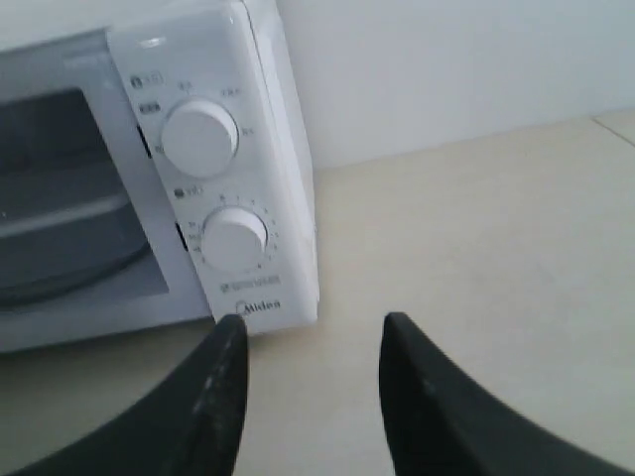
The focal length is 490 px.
Input: Check whether the distance from the camera to the point at (544, 423) is below 0.65 m.
Output: yes
Input: Depth order question: does the dial panel at (214, 199) come after the point at (401, 36) going away from the camera?
Output: no
Input: distance between the point at (340, 19) and the dial panel at (214, 199)? Answer in a sentence.
Output: A string stretched from the point at (340, 19) to the dial panel at (214, 199) would measure 0.361 m.
Input: Between the point at (30, 338) and the point at (173, 201), what's closest to the camera? Answer in a sentence.
Output: Comparing the point at (30, 338) and the point at (173, 201), the smaller distance from the camera belongs to the point at (173, 201).
